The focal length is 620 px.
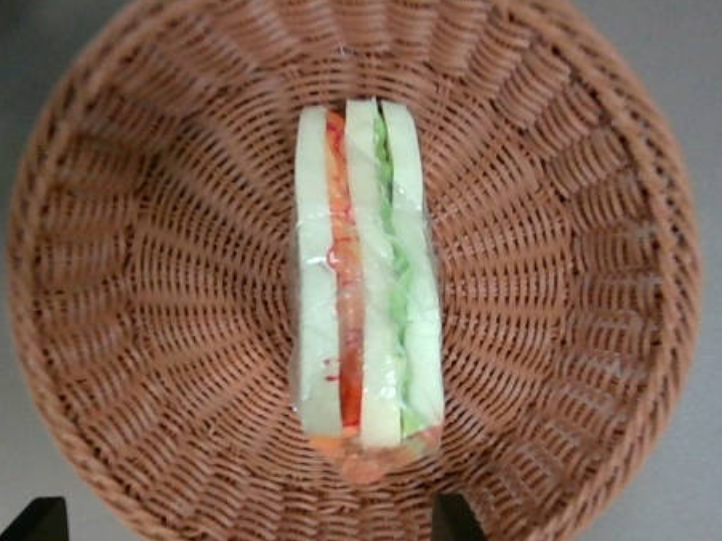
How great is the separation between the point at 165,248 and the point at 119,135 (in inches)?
2.30

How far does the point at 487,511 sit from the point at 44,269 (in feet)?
0.77

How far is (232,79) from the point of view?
0.934 feet

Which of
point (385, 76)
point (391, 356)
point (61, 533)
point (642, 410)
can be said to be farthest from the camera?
point (385, 76)

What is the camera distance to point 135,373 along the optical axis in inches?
12.23

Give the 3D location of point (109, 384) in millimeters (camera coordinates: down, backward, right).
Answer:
(57, -299, -125)

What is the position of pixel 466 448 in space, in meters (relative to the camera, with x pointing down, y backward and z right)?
(0.092, -0.316, 0.054)

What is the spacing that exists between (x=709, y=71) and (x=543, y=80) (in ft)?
0.31

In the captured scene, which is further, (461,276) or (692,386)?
(692,386)

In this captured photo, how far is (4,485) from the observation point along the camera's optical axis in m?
0.34

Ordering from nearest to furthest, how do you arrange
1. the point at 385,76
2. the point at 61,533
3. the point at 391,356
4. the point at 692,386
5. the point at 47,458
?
the point at 61,533 → the point at 391,356 → the point at 385,76 → the point at 692,386 → the point at 47,458

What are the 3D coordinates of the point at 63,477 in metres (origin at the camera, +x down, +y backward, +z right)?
(0.119, -0.342, -0.171)

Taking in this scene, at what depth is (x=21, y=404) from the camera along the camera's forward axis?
0.34 m

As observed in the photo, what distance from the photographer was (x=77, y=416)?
284 mm

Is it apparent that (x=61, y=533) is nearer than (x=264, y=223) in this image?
Yes

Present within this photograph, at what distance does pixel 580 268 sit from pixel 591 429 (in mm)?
74

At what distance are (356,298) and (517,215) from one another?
11.4 cm

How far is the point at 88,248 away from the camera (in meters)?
0.29

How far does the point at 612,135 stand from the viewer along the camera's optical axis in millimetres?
252

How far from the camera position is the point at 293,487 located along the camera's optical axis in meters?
0.33

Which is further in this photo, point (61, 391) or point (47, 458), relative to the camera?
point (47, 458)

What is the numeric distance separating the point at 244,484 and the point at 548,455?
6.10 inches

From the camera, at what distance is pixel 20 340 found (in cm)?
27.0
